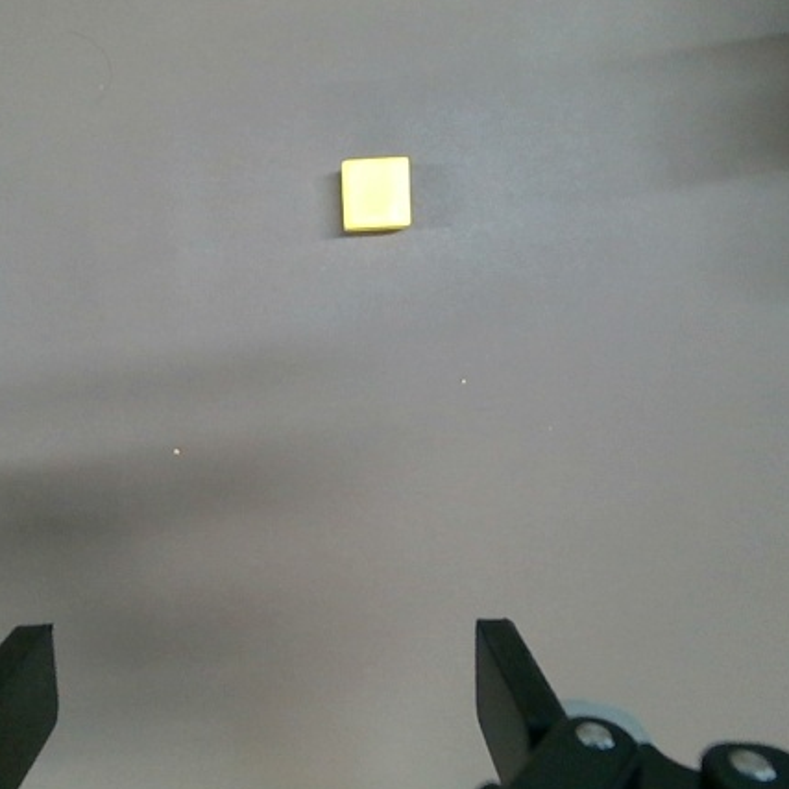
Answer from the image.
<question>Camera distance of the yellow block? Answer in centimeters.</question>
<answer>Measured from the camera, the yellow block is 51.4 cm away.</answer>
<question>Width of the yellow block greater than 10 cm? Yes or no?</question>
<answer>No.</answer>
